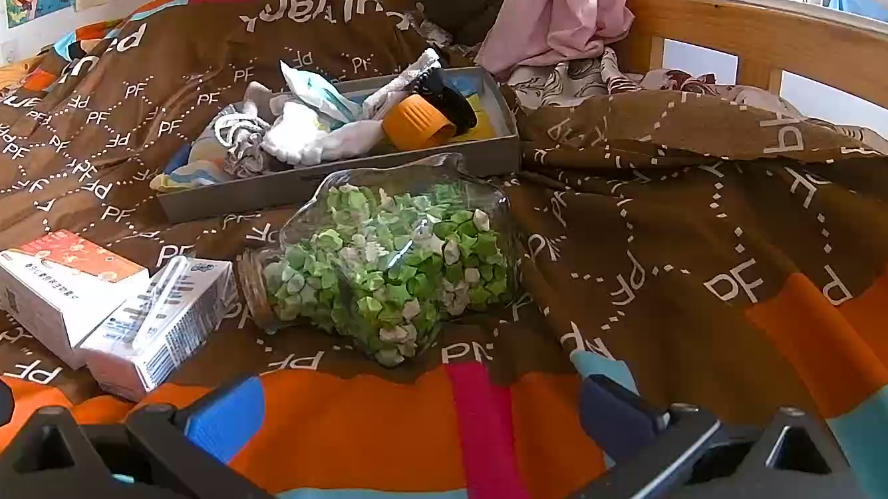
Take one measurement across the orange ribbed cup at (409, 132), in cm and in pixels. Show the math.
Real span ≈ 4.9 cm
Endpoints: (394, 145), (438, 110)
Span in the image = √((438 − 394)² + (145 − 110)²) = 56 px
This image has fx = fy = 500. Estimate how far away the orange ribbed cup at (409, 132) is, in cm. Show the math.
Depth = focal length × real span / span in the image = 500 × 4.9 / 56 = 43.8 cm
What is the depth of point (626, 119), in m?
0.34
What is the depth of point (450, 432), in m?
0.21
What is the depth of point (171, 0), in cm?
76.9
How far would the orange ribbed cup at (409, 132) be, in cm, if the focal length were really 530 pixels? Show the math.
Depth = focal length × real span / span in the image = 530 × 4.9 / 56 = 46.4 cm
